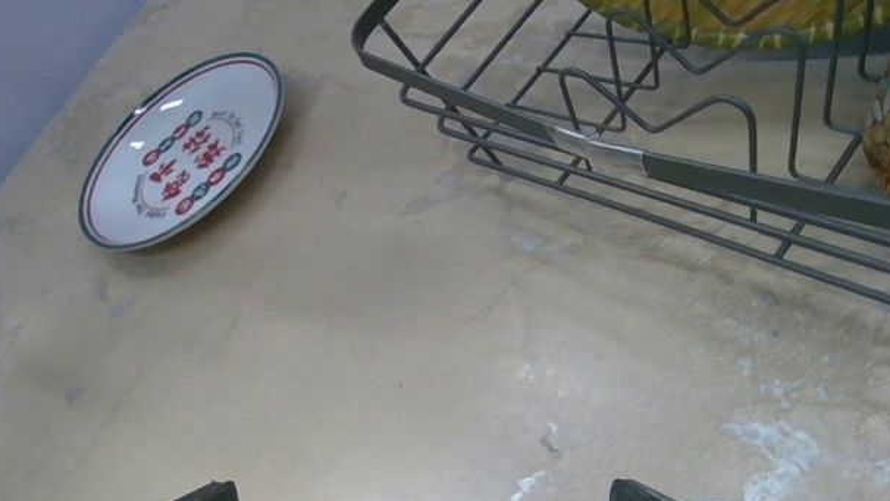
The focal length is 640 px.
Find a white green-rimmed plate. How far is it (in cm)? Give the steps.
Pixel: (176, 156)
Endpoints: (93, 241), (270, 63)
Size in the image = sqrt((270 - 93)**2 + (241 - 63)**2) = 251 px
Physical size ~ 20.0 cm
Depth = focal length * physical size / size in the image = 640 * 20.0 / 251 = 51.0 cm
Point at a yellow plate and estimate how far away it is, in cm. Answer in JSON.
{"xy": [804, 9], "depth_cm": 27.7}
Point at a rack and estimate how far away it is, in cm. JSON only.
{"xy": [548, 58], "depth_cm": 38.9}
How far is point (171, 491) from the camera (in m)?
0.36
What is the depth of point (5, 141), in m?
0.68
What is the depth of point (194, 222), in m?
0.45
